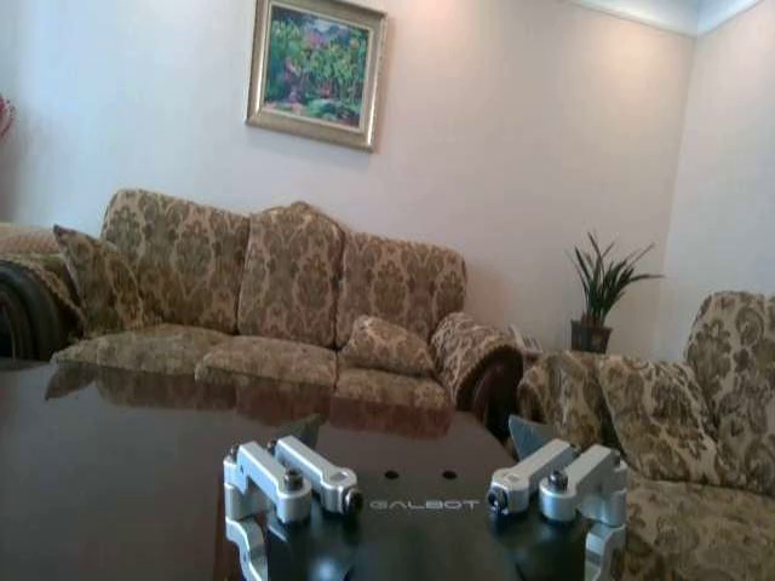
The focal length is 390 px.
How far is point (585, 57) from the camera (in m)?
2.73
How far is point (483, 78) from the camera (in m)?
2.65
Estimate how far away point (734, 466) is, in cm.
134.2
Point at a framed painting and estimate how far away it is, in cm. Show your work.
Position in the image: (319, 49)
Edge pixels: (252, 65), (380, 78)
Span in pixels = √((380 - 252)² + (78 - 65)²) = 129 px
Physical span ≈ 79.6 cm
Depth = focal length · physical span / span in pixels = 390 · 79.6 / 129 = 240.7 cm
